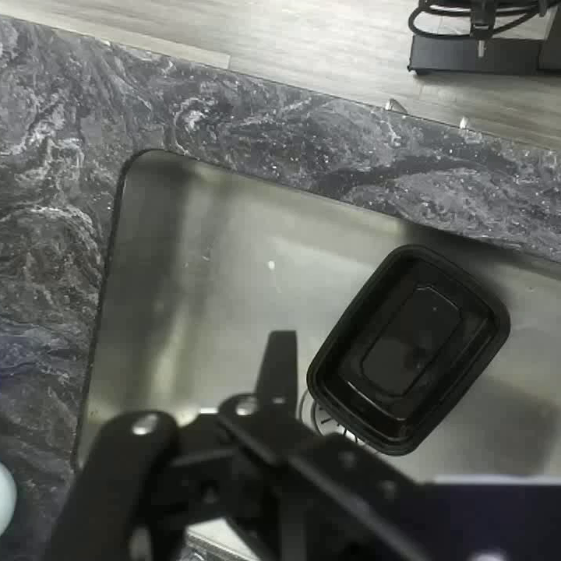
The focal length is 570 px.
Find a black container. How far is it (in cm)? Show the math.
Position in the image: (413, 342)
Edge pixels: (348, 306), (465, 394)
Size in pixels = sqrt((465 - 348)**2 + (394 - 306)**2) = 146 px
Physical size ~ 16.3 cm
Depth = focal length * physical size / size in pixels = 570 * 16.3 / 146 = 63.6 cm
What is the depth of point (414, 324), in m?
0.67
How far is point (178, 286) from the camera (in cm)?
74.0
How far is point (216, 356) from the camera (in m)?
0.75
